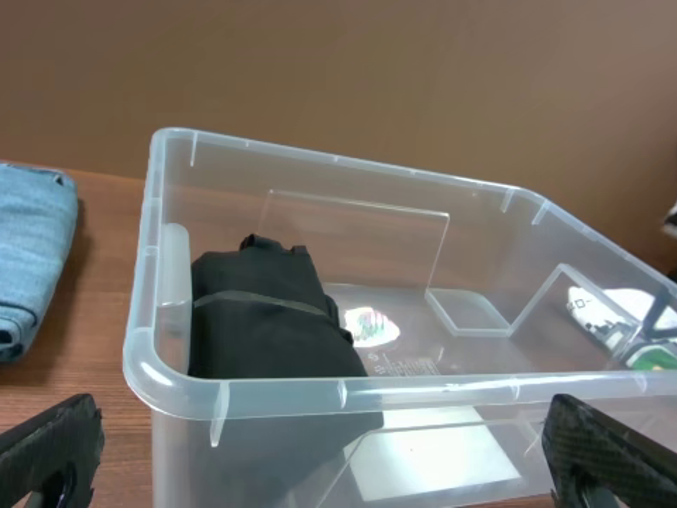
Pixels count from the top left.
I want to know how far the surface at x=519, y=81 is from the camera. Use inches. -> 24.3 in from the camera.
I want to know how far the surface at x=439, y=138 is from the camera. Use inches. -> 25.2 in from the camera.
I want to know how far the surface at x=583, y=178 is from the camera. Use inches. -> 29.2 in from the camera.
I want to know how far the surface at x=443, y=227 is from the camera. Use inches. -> 18.9 in from the camera.
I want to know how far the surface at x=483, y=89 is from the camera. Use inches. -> 24.1 in from the camera.
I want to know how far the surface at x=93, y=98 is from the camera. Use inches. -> 20.1 in from the camera.
